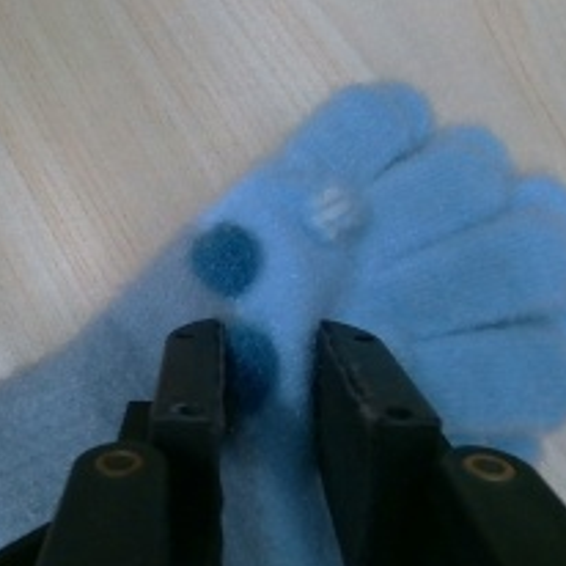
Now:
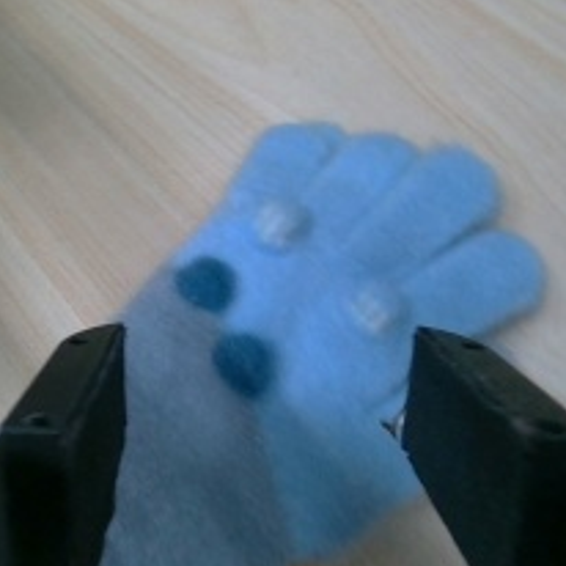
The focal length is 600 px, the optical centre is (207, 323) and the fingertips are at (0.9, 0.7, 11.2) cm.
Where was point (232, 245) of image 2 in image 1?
[272, 214]
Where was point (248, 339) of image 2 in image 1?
[263, 339]
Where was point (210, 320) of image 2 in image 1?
[219, 300]
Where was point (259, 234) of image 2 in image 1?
[312, 215]
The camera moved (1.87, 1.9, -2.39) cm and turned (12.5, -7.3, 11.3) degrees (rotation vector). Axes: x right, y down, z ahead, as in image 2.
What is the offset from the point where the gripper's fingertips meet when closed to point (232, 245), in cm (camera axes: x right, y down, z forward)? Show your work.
Match in image 1: (272, 214)
Lens distortion: small
Corrected for the turn = (272, 214) rotated by (-12.5, 7.3, -11.3) degrees = (339, 326)
Shift in x = 339 - 232 = 107 px
Pixels from centre = 339 - 207 = 132 px
Depth = (focal length * move right - pixels from centre * move ahead) / shift = (600 * 1.87 - 132 * (-2.39)) / 107 = (1122 - (-315.48)) / 107 = 1437.48 / 107 = 13.4 cm
Right of the camera = (x - centre x) * depth / focal length = (232 - 207) * 13.4 / 600 = 0.6 cm
Down from the camera = (y - centre y) * depth / focal length = (245 - 323) * 13.4 / 600 = -1.7 cm
Offset = (right, down, depth) - fingertips = (0.6, -1.7, 13.4) - (0.9, 0.7, 11.2) = (-0.3, -2.4, 2.2) cm
Between the fingers? no
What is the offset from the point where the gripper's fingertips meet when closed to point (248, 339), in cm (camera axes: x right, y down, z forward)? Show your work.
Match in image 1: (263, 339)
Lens distortion: small
Corrected for the turn = (263, 339) rotated by (-12.5, 7.3, -11.3) degrees = (360, 454)
Shift in y = 454 - 339 = 115 px
Pixels from centre = 454 - 323 = 131 px
Depth = (focal length * move down - pixels from centre * move ahead) / shift = (600 * 1.9 - 131 * (-2.39)) / 115 = (1140 - (-313.09)) / 115 = 1453.09 / 115 = 12.6 cm
Right of the camera = (x - centre x) * depth / focal length = (248 - 207) * 12.6 / 600 = 0.9 cm
Down from the camera = (y - centre y) * depth / focal length = (339 - 323) * 12.6 / 600 = 0.3 cm
Offset = (right, down, depth) - fingertips = (0.9, 0.3, 12.6) - (0.9, 0.7, 11.2) = (0.0, -0.4, 1.4) cm
Between the fingers? maybe
